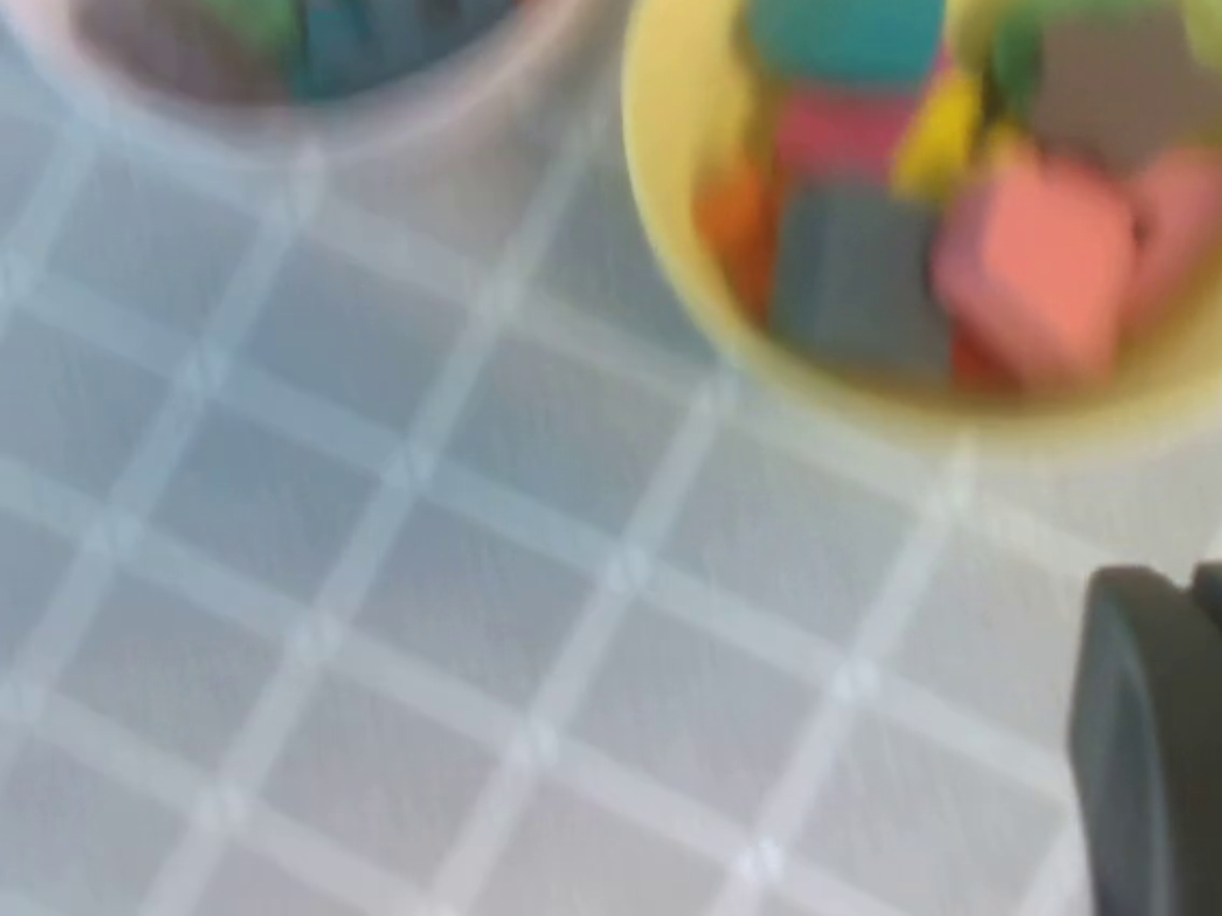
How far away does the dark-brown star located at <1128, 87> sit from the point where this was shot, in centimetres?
22.6 cm
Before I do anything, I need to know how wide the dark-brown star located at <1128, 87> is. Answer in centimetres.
3.1 cm
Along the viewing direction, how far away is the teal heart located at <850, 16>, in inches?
8.8 in
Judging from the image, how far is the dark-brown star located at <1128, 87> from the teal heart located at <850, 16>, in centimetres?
5.0 cm
